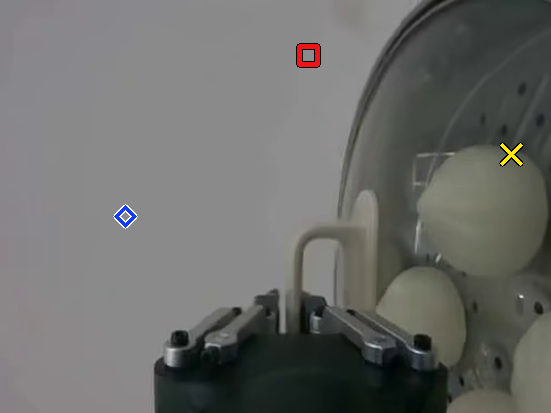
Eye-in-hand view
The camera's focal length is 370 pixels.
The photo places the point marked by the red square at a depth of 0.52 meters.
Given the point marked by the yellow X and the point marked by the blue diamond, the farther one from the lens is the point marked by the blue diamond.
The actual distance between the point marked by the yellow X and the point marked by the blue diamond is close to 0.46 meters.
